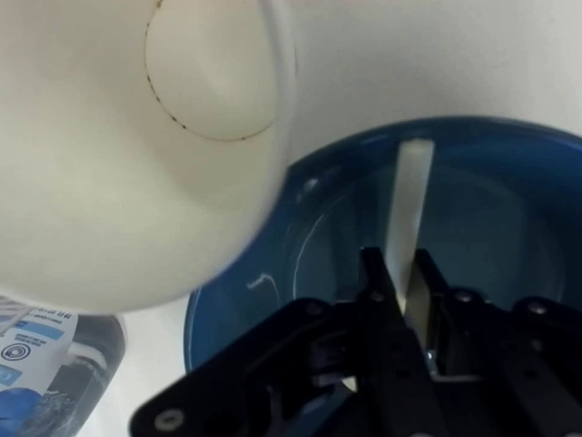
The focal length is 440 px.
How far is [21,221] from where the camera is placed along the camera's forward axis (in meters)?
0.112

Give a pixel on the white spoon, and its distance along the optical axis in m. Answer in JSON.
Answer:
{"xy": [411, 194], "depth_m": 0.146}

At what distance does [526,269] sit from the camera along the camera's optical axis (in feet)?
0.597

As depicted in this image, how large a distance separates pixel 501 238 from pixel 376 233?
0.051 metres

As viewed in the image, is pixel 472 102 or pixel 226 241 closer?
pixel 226 241

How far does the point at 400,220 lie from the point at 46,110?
0.114m

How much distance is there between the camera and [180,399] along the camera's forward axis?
89 millimetres

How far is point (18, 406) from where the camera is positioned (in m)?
0.177

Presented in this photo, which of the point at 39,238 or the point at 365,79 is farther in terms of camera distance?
the point at 365,79

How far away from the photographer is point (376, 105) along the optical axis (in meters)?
0.185

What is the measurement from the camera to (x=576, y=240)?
6.32 inches

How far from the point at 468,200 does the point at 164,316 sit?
0.166m

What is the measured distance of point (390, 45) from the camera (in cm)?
17.5

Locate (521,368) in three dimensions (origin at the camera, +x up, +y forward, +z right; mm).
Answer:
(-30, 88, 47)

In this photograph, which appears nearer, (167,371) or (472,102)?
(472,102)

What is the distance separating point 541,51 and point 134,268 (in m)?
0.165

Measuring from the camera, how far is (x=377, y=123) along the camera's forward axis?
188 mm

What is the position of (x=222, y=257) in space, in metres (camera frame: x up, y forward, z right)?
(-0.008, 0.097, -0.015)
